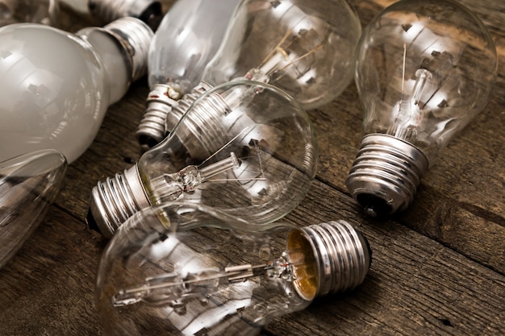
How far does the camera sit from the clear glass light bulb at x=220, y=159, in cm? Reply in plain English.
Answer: Roughly 37.3 cm from the viewpoint.
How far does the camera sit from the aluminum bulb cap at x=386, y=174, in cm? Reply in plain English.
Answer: Roughly 37.2 cm from the viewpoint.
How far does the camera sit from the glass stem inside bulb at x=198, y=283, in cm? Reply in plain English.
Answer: Roughly 34.1 cm from the viewpoint.
